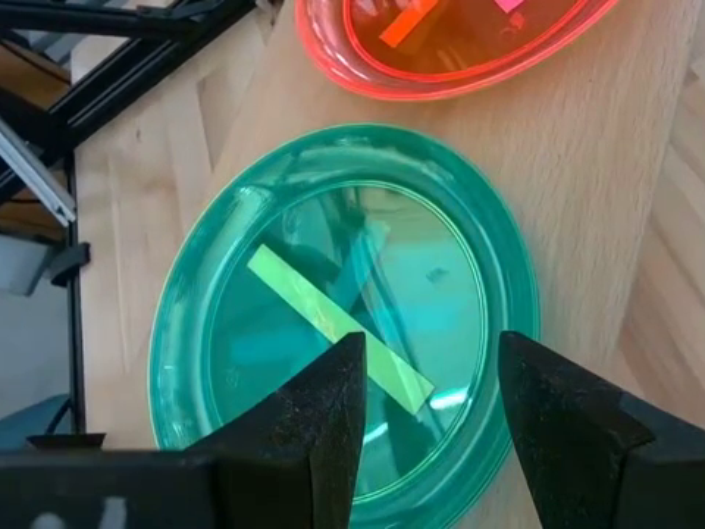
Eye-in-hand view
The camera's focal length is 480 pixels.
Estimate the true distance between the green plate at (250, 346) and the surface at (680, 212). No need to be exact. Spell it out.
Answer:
two hundred forty-nine millimetres
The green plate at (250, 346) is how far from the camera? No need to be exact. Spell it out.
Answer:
one hundred ninety-eight millimetres
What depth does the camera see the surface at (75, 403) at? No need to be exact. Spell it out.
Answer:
four hundred seventy-nine millimetres
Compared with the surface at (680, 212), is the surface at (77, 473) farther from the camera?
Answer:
no
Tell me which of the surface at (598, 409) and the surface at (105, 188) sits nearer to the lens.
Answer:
the surface at (598, 409)
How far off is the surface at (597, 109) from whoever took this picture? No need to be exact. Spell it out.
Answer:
one hundred fifty-seven millimetres
